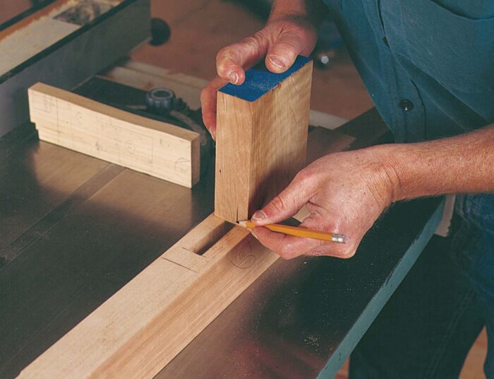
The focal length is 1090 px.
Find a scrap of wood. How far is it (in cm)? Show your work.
Pixel: (116, 134)
Opposite edges: (29, 103), (199, 165)
Size in pixels = sqrt((199 - 29)^2 + (165 - 103)^2) = 181 px
True size ≈ 17.0 cm
Depth = focal length * true size / size in pixels = 1090 * 17.0 / 181 = 102.4 cm
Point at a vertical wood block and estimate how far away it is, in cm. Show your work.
Pixel: (260, 138)
Opposite edges: (230, 221), (299, 56)
Size in pixels = sqrt((299 - 230)^2 + (221 - 56)^2) = 179 px
True size ≈ 14.7 cm
Depth = focal length * true size / size in pixels = 1090 * 14.7 / 179 = 89.5 cm
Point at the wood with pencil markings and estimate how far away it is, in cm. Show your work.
Pixel: (166, 300)
Opposite edges: (22, 377), (353, 139)
Size in pixels = sqrt((353 - 22)^2 + (377 - 139)^2) = 408 px
True size ≈ 31.4 cm
Depth = focal length * true size / size in pixels = 1090 * 31.4 / 408 = 83.9 cm
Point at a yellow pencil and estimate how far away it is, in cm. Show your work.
Pixel: (298, 231)
Opposite edges: (237, 223), (346, 240)
Size in pixels = sqrt((346 - 237)^2 + (240 - 223)^2) = 110 px
True size ≈ 8.7 cm
Depth = focal length * true size / size in pixels = 1090 * 8.7 / 110 = 86.2 cm
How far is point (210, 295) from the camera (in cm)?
87.3
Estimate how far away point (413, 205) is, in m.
1.027
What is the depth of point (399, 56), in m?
1.018
